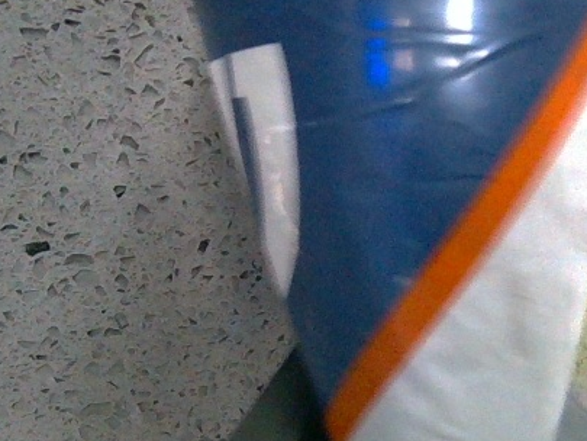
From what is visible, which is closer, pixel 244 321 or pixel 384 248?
pixel 384 248

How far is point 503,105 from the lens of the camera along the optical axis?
0.055 m

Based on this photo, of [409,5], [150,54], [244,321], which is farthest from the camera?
[244,321]

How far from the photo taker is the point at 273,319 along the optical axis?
0.142 metres

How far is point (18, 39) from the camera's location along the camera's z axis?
104 millimetres

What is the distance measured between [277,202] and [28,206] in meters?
0.065

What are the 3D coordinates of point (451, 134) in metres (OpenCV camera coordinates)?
(0.015, -0.008, 0.055)

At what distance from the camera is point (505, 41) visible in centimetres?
5.4

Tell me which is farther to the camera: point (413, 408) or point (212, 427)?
point (212, 427)

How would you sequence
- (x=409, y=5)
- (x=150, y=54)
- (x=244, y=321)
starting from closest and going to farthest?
1. (x=409, y=5)
2. (x=150, y=54)
3. (x=244, y=321)

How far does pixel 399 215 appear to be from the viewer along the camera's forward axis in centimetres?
5.8

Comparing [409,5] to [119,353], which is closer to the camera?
[409,5]

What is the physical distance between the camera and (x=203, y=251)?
0.129m

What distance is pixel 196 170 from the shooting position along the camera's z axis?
126mm

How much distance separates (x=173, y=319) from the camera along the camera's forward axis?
0.418 ft

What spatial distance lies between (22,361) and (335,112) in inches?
3.36

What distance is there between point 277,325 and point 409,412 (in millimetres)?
84

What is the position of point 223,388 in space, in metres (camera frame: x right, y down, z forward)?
(-0.016, 0.039, 0.137)

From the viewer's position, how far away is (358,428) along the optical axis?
0.064 m

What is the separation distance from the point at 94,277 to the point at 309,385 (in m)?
0.059

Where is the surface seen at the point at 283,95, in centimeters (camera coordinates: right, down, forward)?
(-0.1, -1.3, 6.0)

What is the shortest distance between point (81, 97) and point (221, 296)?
0.052 metres
